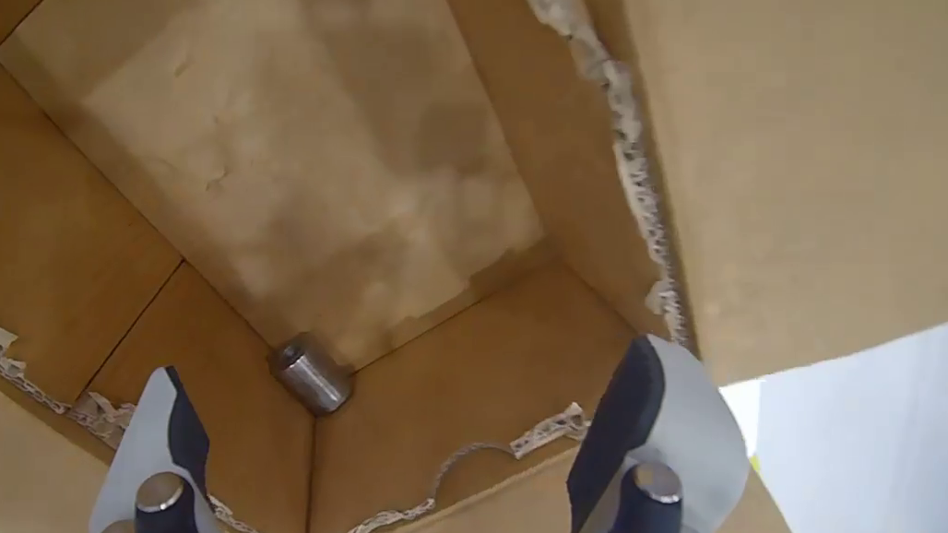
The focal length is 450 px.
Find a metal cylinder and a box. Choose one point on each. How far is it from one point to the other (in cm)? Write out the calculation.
Metal cylinder: at (314, 378), depth ~ 32.8 cm
Box: at (192, 104), depth ~ 25.1 cm
Difference across the image ~ 17.5 cm
Depth difference = 32.8 - 25.1 = 7.7 cm
Straight-line distance = sqrt(difference across the image**2 + depth difference**2) = sqrt(17.5**2 + 7.7**2) = 19.1 cm
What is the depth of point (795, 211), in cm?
14.1
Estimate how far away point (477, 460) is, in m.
0.241
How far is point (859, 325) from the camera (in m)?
0.165
